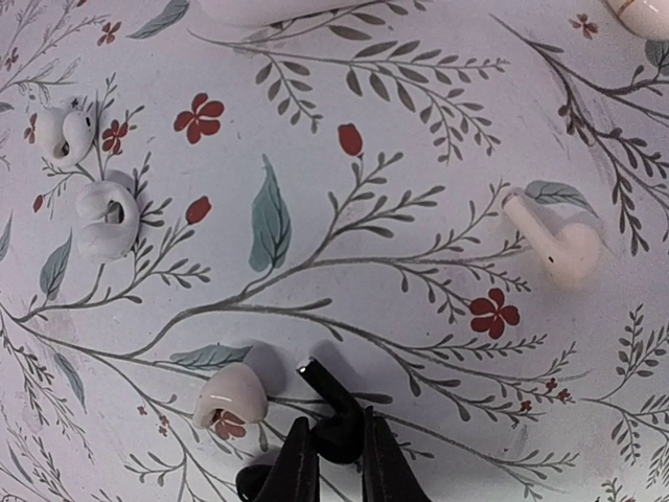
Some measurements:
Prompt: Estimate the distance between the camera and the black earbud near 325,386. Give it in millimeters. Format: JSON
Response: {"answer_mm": 94}

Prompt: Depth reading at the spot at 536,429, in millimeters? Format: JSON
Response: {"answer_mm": 89}

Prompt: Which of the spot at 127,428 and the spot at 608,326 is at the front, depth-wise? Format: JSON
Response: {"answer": "spot at 608,326"}

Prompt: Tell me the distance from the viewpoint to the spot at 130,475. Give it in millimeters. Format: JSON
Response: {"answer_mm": 108}

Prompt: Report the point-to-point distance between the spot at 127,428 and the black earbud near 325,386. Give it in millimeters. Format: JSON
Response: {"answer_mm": 83}

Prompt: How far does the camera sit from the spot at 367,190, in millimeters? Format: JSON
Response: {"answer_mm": 95}

